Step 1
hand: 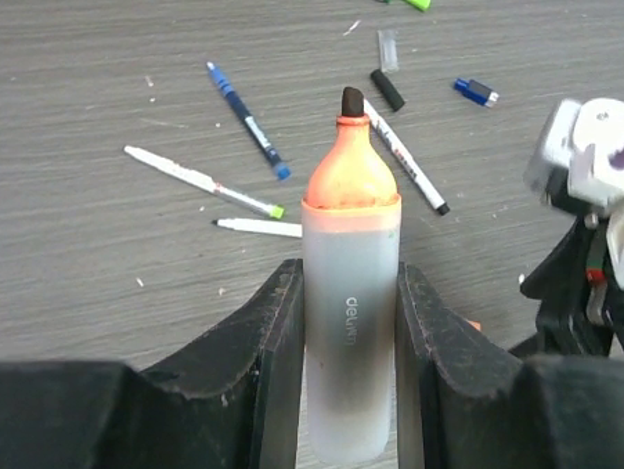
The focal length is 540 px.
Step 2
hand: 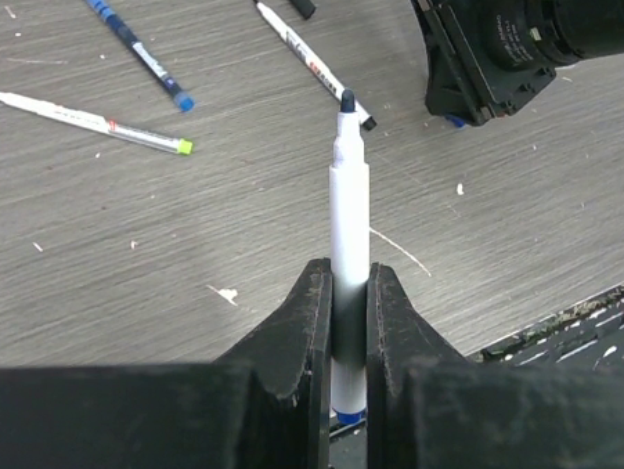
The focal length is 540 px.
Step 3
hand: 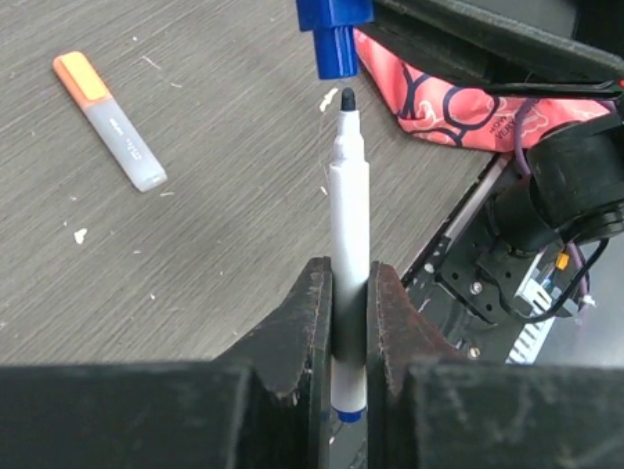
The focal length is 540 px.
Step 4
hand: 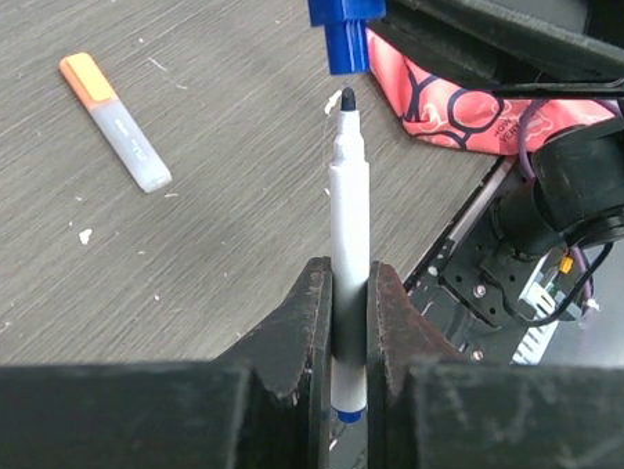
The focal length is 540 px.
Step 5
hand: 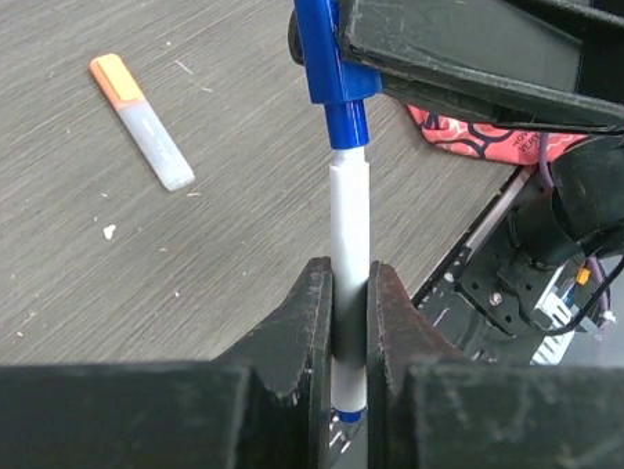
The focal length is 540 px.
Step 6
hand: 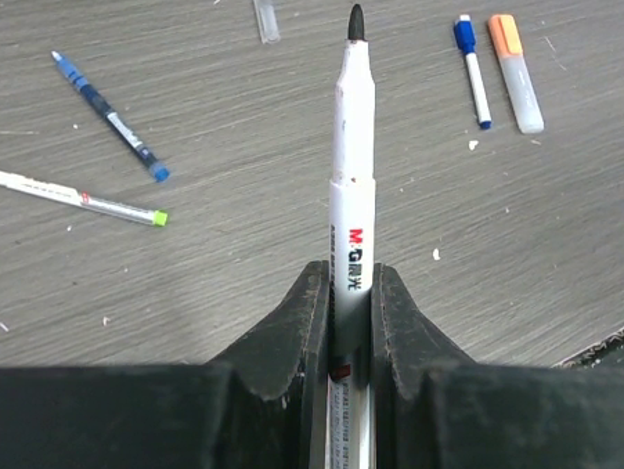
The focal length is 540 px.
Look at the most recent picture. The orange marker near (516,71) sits 46.6 centimeters from the camera.
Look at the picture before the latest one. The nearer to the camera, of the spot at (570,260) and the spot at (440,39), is the spot at (440,39).
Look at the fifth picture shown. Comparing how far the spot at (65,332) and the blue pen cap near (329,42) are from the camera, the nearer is the blue pen cap near (329,42).
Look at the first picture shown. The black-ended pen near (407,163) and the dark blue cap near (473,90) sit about 10.2 centimeters from each other.
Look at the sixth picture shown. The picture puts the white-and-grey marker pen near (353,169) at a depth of 11.3 centimeters.
